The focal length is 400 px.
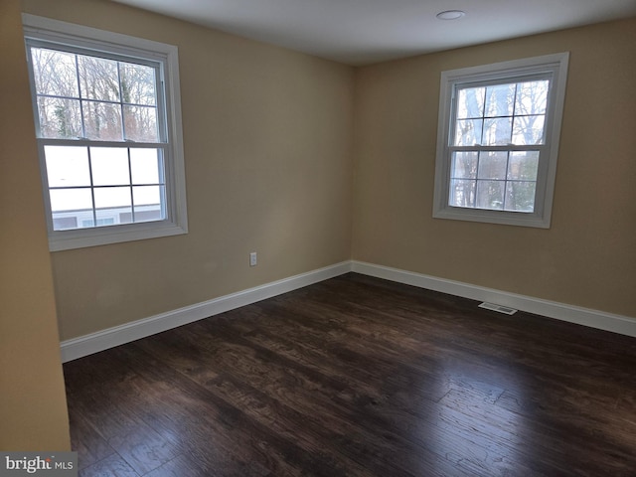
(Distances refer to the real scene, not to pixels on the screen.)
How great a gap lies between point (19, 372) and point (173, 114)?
232 cm

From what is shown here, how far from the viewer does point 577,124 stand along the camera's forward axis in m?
3.26

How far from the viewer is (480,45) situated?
12.0ft

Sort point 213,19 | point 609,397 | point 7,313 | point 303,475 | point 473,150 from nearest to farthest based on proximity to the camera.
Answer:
1. point 7,313
2. point 303,475
3. point 609,397
4. point 213,19
5. point 473,150

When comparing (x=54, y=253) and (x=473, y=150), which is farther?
(x=473, y=150)

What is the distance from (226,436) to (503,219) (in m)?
3.06

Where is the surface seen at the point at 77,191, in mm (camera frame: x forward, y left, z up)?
(2688, 1629, 319)

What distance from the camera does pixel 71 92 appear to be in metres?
2.59

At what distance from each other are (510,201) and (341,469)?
292cm

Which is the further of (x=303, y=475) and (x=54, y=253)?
(x=54, y=253)

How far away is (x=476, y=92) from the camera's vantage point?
383 centimetres

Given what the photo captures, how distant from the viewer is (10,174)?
3.70 feet

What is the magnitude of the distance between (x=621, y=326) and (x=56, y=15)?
4.65 metres

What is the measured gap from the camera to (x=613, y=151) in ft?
10.3

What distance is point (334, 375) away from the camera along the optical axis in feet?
8.52

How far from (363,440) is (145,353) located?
1722mm

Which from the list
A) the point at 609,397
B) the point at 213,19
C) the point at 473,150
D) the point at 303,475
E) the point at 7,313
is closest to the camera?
the point at 7,313

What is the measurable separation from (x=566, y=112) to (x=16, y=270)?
3.81 meters

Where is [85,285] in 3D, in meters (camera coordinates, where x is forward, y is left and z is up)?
(2.78, 1.62, -0.33)

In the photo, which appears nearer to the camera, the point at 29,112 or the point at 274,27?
the point at 29,112

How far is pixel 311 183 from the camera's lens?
4.34 metres

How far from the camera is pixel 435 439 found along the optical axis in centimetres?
200

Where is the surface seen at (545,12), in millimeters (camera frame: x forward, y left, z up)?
(2820, -1611, 1604)
